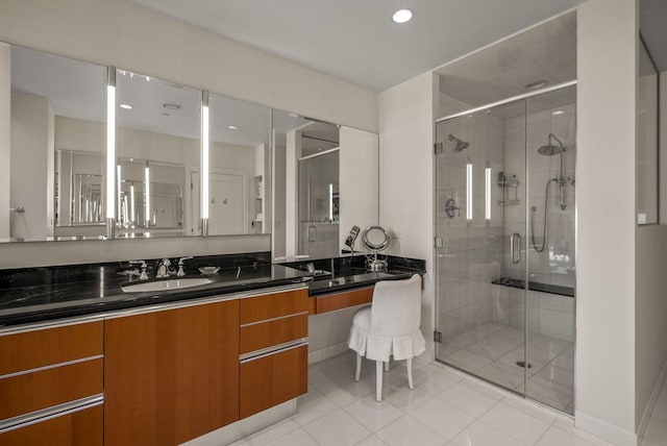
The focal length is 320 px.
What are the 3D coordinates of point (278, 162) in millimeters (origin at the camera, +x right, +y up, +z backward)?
(-473, 527, -2742)

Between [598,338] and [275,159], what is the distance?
2584mm

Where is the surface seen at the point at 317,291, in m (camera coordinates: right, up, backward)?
(-0.11, -0.48, -2.23)

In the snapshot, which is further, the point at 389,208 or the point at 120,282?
the point at 389,208

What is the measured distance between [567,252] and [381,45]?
2.07 metres

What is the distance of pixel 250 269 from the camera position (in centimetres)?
247

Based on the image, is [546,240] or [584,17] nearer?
[584,17]

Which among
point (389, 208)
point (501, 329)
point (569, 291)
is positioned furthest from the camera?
point (389, 208)

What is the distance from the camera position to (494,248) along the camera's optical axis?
2830 mm

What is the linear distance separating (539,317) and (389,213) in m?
1.58

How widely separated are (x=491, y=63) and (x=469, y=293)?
6.82ft

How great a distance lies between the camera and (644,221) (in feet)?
7.11

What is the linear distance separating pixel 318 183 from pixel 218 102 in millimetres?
1106

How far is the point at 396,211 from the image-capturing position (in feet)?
10.7

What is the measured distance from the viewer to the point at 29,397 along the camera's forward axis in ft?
4.24

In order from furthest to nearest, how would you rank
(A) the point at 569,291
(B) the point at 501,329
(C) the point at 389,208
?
1. (C) the point at 389,208
2. (B) the point at 501,329
3. (A) the point at 569,291

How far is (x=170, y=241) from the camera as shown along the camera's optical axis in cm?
226

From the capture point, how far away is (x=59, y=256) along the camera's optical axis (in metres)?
1.88

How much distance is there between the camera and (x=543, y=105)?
2.31 metres

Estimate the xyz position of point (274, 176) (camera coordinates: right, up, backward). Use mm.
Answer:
(-503, 396, -2709)

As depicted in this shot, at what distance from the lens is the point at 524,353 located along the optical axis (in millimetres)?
2525

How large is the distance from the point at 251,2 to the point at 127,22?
31.4 inches

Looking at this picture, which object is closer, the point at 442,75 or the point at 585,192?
the point at 585,192
